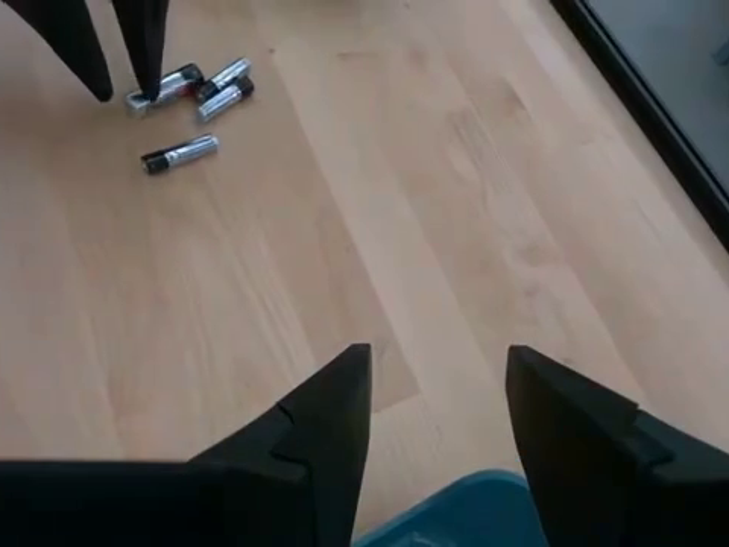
**Estimate the camera's range to point (x=378, y=205). Give it in metres. Leave out the unit.**
0.311

**What's the camera's distance to point (x=345, y=99) in metres? Leave out the unit.**
0.346

**please estimate depth for point (x=173, y=424)
Give it in metres. Leave out the unit.**
0.228

**Is point (x=278, y=383) at less than 0.4 metres from the camera? (Y/N)**
Y

**Tell me the distance from the camera to point (x=448, y=272). Give it in metres. Leave out the unit.**
0.301

**How far does the camera sit from point (x=310, y=254) in metres? Leave out the unit.**
0.284

**Report the depth value at point (x=183, y=166). Give it in metres. Leave out the unit.**
0.290

